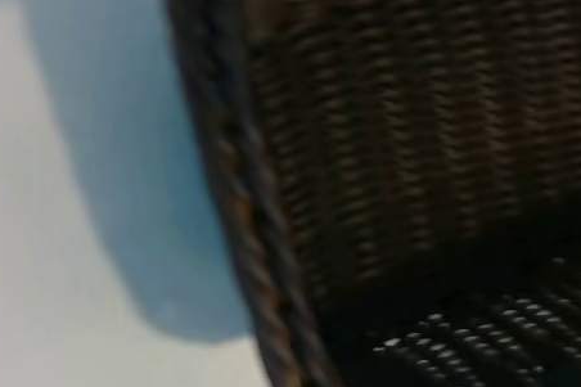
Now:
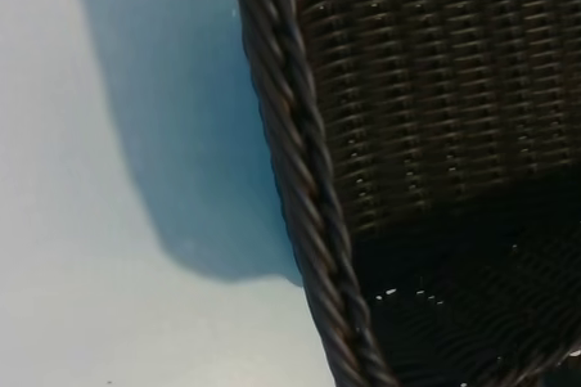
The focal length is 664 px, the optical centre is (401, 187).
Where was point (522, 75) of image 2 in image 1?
[538, 95]
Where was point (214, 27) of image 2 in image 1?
hidden
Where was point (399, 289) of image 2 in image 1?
[402, 339]
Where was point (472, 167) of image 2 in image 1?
[483, 199]
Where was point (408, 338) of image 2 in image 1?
out of view
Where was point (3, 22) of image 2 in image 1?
out of view
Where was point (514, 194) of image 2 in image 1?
[531, 223]
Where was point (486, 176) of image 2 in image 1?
[499, 207]
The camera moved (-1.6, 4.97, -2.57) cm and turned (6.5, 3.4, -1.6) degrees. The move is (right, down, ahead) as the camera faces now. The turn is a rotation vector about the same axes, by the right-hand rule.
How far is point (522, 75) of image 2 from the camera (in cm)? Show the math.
Same point in image 1: (538, 95)
Lens distortion: small
Without the rotation = (538, 95) rotated by (-6.5, -3.4, 1.6) degrees = (498, 175)
Disparity in y = 175 - 75 = 100 px
Pixels from centre = 175 - 187 = -12 px
Depth = (focal length * move down - pixels from centre * move ahead) / disparity = (664 * 4.97 - (-12) * (-2.57)) / 100 = (3300.08 - 30.84) / 100 = 3269.24 / 100 = 32.7 cm
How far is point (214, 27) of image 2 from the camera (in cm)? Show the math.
Same point in image 1: hidden, so can't triangulate
Depth ≈ 27.8 cm
